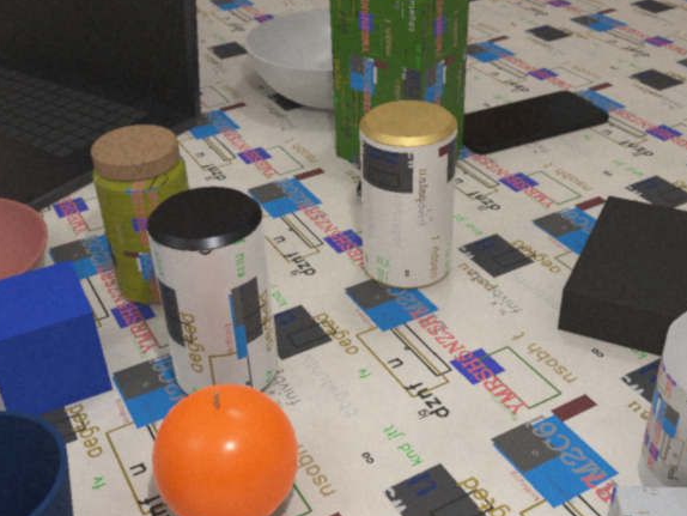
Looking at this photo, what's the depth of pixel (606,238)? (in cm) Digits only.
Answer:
60.4
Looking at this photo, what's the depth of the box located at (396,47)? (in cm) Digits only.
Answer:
68.9
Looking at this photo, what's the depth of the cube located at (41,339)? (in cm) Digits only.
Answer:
50.2
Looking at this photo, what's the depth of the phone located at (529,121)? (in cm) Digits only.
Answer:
82.4
